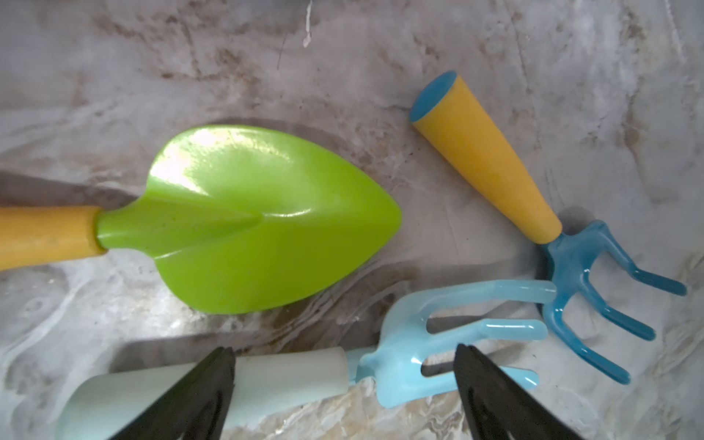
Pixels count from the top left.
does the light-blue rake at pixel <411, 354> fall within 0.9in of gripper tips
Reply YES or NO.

NO.

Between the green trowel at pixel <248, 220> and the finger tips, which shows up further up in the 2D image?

The green trowel at pixel <248, 220>.

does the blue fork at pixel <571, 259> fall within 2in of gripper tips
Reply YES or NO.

NO.

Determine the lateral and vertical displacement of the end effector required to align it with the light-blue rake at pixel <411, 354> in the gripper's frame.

Right 1.3in; down 1.1in.

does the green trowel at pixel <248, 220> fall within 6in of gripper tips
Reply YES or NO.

YES.

